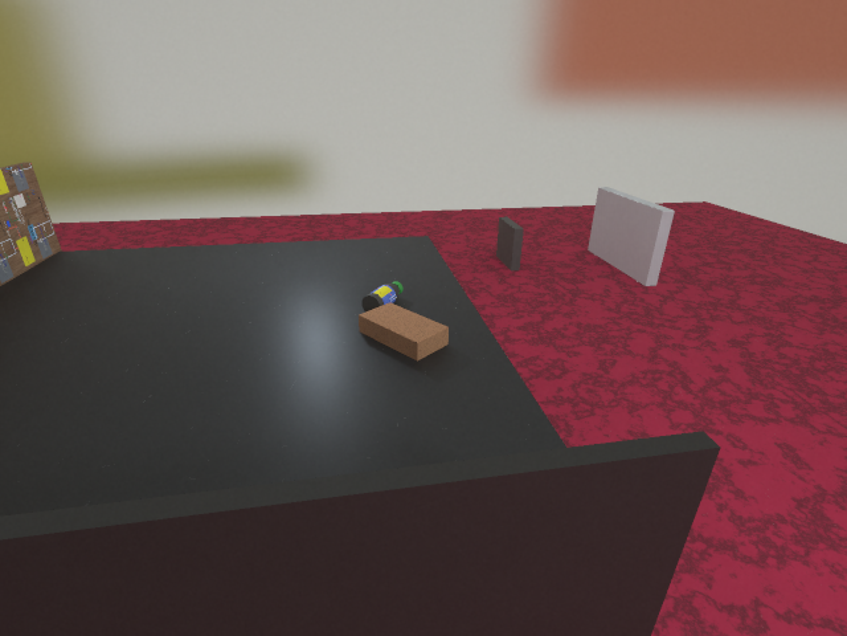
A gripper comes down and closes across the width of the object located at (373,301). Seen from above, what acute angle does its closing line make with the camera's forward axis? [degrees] 64
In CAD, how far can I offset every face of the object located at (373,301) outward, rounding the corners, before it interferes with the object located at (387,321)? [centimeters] 1.7
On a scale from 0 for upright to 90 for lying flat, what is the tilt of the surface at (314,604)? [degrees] 0
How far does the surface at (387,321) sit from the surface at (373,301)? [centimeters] 10.3
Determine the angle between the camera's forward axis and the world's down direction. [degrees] 64
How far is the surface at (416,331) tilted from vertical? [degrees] 90
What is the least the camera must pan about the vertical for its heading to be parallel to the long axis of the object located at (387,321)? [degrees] 47
